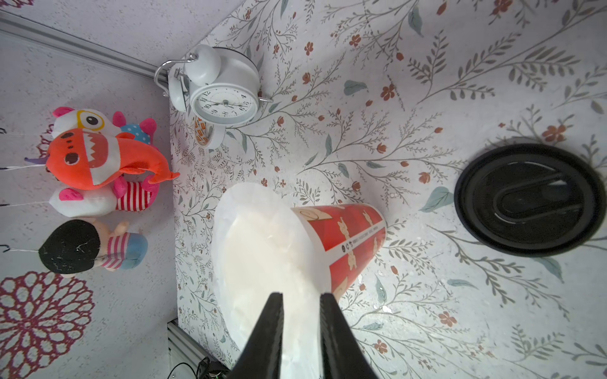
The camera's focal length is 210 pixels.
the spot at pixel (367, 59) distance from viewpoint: 263 mm
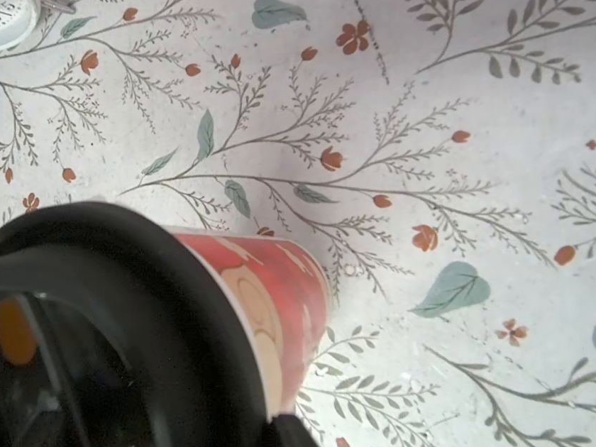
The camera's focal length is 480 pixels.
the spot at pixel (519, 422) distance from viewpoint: 249 mm
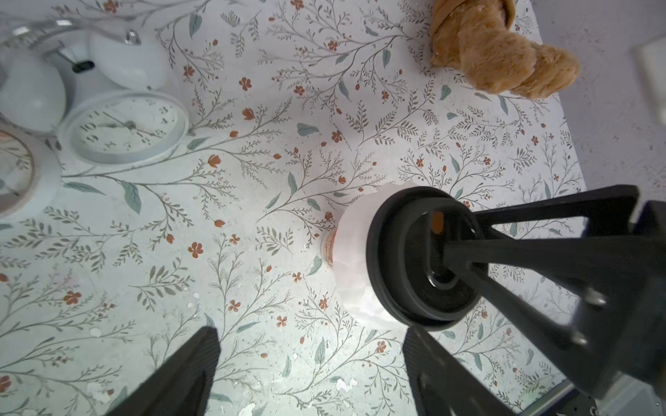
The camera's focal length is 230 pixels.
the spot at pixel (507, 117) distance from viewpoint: 409 mm
